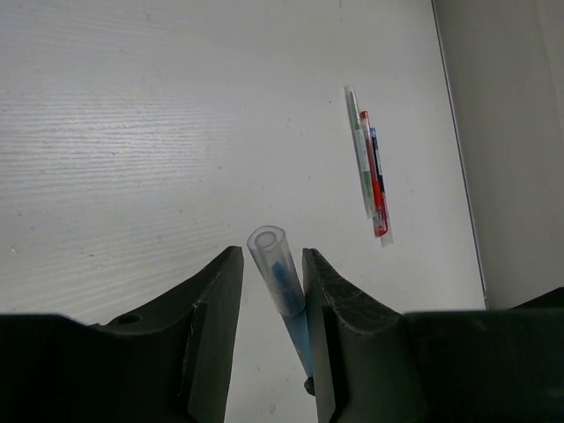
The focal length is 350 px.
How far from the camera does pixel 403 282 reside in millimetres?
435

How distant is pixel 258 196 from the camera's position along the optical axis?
302 millimetres

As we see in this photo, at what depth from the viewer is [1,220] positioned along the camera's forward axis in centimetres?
18.8

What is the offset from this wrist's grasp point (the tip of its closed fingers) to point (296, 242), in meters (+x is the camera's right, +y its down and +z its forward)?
(0.017, 0.009, 0.176)

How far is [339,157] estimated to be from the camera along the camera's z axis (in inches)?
14.86

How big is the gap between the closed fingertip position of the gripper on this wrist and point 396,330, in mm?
113

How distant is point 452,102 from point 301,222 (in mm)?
448

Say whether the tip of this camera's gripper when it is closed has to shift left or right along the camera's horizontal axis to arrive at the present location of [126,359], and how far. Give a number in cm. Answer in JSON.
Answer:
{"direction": "left", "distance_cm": 1.6}

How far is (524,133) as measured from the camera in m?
0.574

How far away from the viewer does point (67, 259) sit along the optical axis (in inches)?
8.11

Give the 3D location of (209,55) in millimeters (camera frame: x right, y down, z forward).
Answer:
(-62, -133, 283)

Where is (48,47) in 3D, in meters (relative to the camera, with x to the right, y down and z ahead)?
(-0.145, -0.104, 0.209)

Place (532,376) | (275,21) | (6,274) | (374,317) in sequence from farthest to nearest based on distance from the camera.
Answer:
(275,21) → (6,274) → (374,317) → (532,376)

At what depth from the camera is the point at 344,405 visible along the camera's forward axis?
6.6 centimetres

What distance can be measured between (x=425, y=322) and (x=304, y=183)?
12.17 inches

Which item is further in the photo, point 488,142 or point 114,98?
point 488,142

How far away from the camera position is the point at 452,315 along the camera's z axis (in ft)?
0.112

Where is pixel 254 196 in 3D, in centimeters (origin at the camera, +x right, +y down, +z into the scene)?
(-2.6, -1.7, 29.9)

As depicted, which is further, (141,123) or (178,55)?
(178,55)

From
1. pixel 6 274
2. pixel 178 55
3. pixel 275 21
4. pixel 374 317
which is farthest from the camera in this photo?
pixel 275 21

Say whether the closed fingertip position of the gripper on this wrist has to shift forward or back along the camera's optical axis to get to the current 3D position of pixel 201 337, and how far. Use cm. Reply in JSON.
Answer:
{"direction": "back", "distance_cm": 7.2}

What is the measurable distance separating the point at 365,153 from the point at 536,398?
1.261 feet

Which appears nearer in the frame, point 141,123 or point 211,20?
point 141,123

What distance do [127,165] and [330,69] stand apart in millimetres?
251

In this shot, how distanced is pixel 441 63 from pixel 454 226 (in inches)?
10.84

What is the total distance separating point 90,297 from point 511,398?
0.233 m

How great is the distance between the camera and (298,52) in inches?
13.81
